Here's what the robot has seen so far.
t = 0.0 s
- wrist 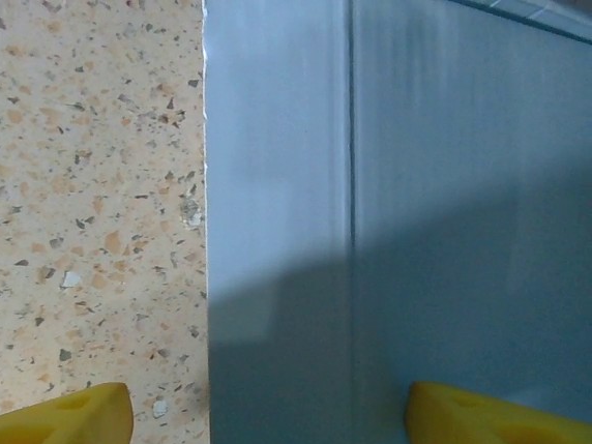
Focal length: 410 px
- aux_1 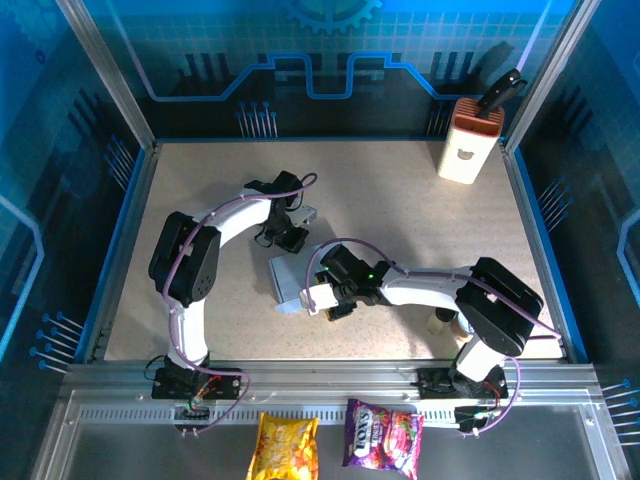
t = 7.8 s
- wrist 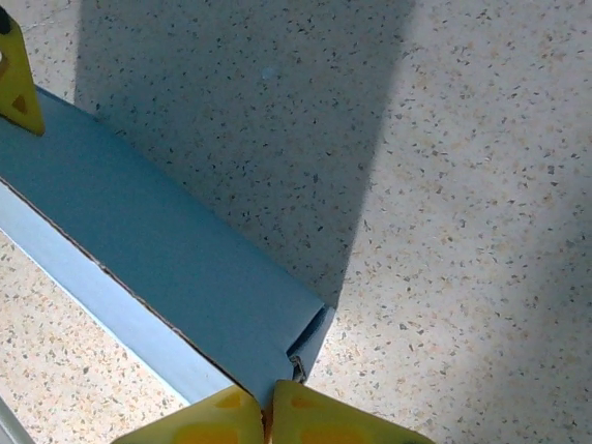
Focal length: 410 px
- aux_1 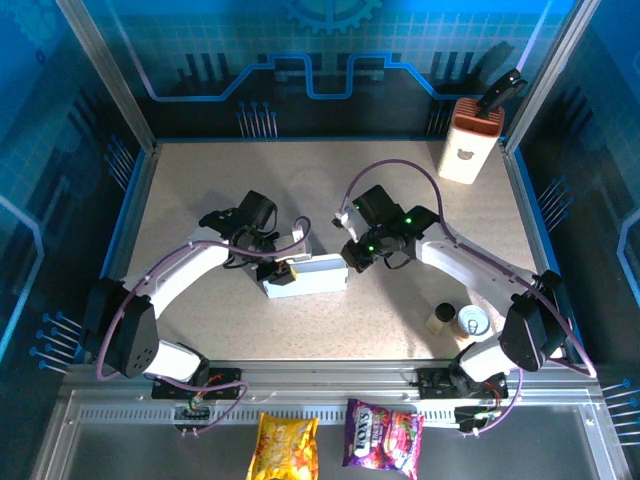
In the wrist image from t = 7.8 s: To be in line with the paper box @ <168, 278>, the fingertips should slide 1.2 inches to the left.
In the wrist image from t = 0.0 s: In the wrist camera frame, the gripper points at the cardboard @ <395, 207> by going up.
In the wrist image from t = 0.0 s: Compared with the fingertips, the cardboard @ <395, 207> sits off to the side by 1.2 inches to the right.
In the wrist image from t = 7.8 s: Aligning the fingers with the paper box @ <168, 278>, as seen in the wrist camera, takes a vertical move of 0.5 inches up.
